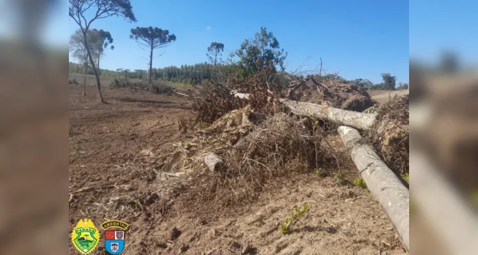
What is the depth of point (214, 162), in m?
3.91
